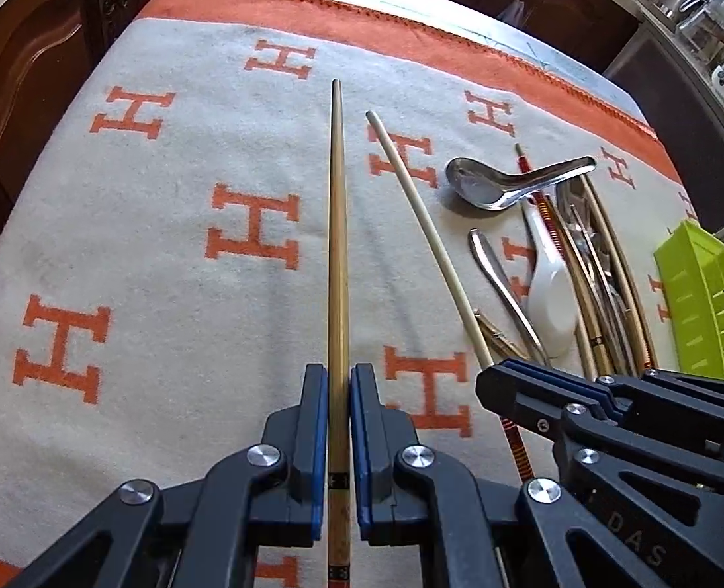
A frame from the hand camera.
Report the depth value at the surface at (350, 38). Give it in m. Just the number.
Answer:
0.294
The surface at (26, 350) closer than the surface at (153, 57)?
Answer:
Yes
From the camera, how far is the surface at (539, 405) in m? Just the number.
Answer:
0.131
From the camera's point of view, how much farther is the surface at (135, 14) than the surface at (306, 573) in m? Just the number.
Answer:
0.252
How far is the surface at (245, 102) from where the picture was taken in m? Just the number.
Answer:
0.230
